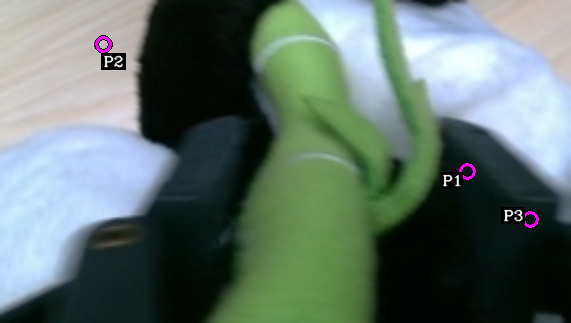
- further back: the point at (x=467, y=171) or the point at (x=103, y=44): point at (x=103, y=44)
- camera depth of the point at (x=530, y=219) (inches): 2.8
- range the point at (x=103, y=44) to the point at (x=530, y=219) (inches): 8.7
